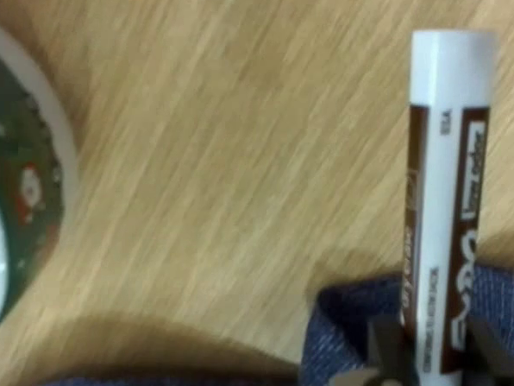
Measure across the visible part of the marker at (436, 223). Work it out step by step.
Actual span ≈ 1.6 cm
Edge pixels: (404, 222), (478, 225)
Span in pixels = √((478 − 404)² + (225 − 222)²) = 74 px
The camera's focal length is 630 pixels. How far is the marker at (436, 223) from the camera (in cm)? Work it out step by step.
Depth = focal length × actual span / span in pixels = 630 × 1.6 / 74 = 13.6 cm
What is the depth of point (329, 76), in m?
0.229
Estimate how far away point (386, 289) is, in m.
0.268
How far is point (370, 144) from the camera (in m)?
0.242
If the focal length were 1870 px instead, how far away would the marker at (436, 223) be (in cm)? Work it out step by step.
Depth = focal length × actual span / span in pixels = 1870 × 1.6 / 74 = 40.4 cm
